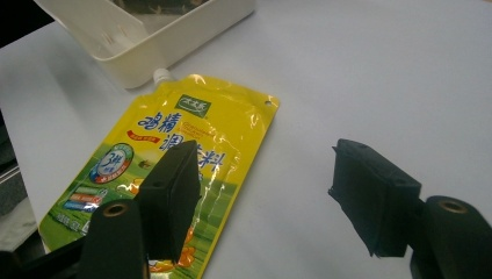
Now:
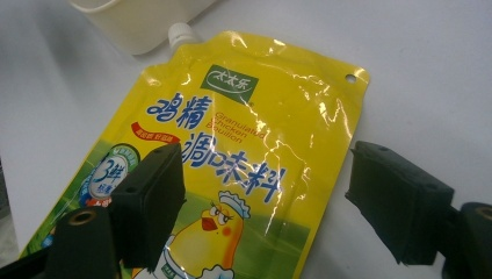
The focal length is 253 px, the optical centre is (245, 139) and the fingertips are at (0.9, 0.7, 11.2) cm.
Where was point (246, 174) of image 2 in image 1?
[201, 157]
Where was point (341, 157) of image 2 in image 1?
[257, 147]
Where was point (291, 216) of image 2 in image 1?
[227, 179]
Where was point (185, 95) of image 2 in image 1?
[163, 113]
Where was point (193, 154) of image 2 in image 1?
[168, 145]
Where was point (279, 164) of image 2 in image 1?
[221, 151]
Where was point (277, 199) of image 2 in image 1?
[219, 169]
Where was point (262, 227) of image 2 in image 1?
[209, 184]
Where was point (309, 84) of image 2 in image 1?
[242, 106]
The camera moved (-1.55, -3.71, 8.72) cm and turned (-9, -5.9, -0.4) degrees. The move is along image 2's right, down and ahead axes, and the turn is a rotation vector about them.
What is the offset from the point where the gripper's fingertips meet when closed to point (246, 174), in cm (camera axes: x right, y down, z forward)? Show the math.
Same point in image 1: (201, 157)
Lens distortion: small
With the camera's turn undone = (201, 157) rotated by (9, 5.9, 0.4) degrees = (227, 117)
Shift in y = 117 - 174 = -57 px
Pixels from centre = 117 - 139 = -22 px
Depth = (focal length * move down - pixels from centre * move ahead) / shift = (253 * (-3.71) - (-22) * 8.72) / (-57) = (-938.63 - (-191.84)) / (-57) = -746.79 / (-57) = 13.1 cm
Right of the camera = (x - centre x) * depth / focal length = (246 - 245) * 13.1 / 253 = 0.1 cm
Down from the camera = (y - centre y) * depth / focal length = (174 - 139) * 13.1 / 253 = 1.8 cm
Offset = (right, down, depth) - fingertips = (0.1, 1.8, 13.1) - (0.9, 0.7, 11.2) = (-0.8, 1.1, 1.9) cm
Between the fingers? maybe
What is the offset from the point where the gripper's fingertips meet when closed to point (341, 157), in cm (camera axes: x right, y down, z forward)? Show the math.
Same point in image 1: (257, 147)
Lens distortion: small
With the camera's turn undone = (257, 147) rotated by (9, 5.9, 0.4) degrees = (284, 107)
Shift in x = 284 - 341 = -57 px
Pixels from centre = 284 - 245 = 39 px
Depth = (focal length * move right - pixels from centre * move ahead) / shift = (253 * (-1.55) - 39 * 8.72) / (-57) = (-392.15 - 340.08) / (-57) = -732.23 / (-57) = 12.8 cm
Right of the camera = (x - centre x) * depth / focal length = (341 - 245) * 12.8 / 253 = 4.9 cm
Down from the camera = (y - centre y) * depth / focal length = (157 - 139) * 12.8 / 253 = 0.9 cm
Offset = (right, down, depth) - fingertips = (4.9, 0.9, 12.8) - (0.9, 0.7, 11.2) = (4.0, 0.2, 1.6) cm
Between the fingers? maybe
